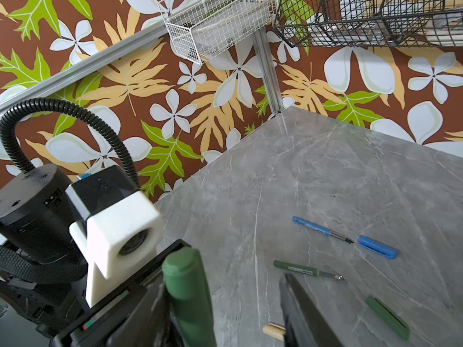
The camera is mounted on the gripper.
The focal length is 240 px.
Left/right offset of the blue stick pen located at <320, 229> with respect to the end effector? Right: 7.7 in.
Left/right offset of the dark green cap located at <386, 318> with respect to the end effector? Right: 9.1 in.
Left/right offset of the stubby blue cap located at <378, 247> with respect to the end effector? Right: 10.5 in.
Left/right offset of the dark green stick pen located at <299, 268> with respect to the end effector? Right: 5.5 in.
Would the blue stick pen located at <320, 229> remain out ahead of the end effector after it moves 5.3 in forward? (Y/N) Y.
